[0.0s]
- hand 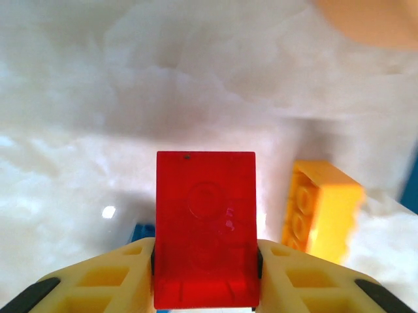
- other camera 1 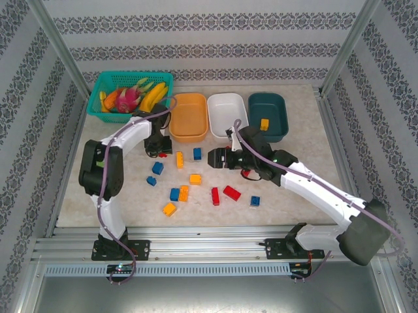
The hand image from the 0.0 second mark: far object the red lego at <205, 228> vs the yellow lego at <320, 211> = the yellow lego
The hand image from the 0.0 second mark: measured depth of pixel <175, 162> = 0.082m
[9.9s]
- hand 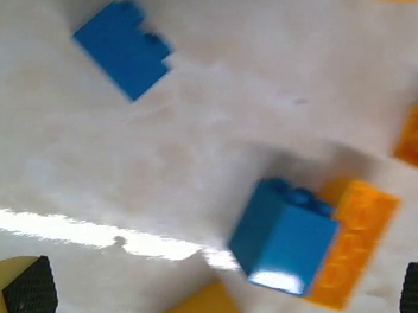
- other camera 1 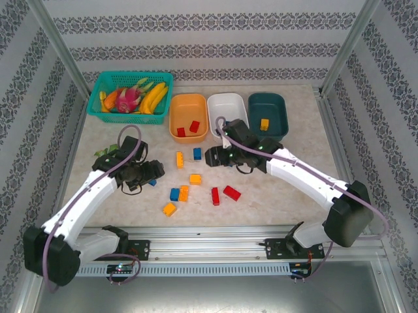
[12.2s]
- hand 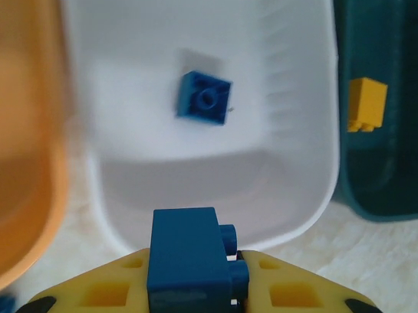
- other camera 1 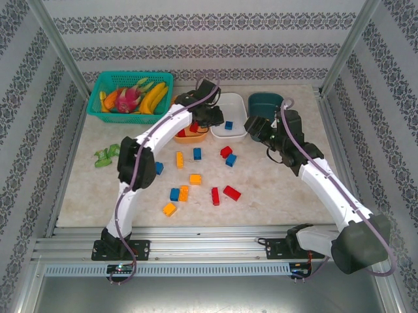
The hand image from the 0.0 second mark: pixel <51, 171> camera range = 0.131m
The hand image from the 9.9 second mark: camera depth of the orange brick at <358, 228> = 0.226m
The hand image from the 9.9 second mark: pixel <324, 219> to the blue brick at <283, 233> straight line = 0.020m
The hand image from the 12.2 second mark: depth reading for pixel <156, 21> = 0.212m
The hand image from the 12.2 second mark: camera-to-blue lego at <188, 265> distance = 0.073m
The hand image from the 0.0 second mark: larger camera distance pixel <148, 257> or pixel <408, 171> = pixel <408, 171>
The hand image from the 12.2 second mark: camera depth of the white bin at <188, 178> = 0.230m
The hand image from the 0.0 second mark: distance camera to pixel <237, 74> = 0.121m
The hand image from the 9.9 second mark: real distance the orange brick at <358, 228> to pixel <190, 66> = 0.111m
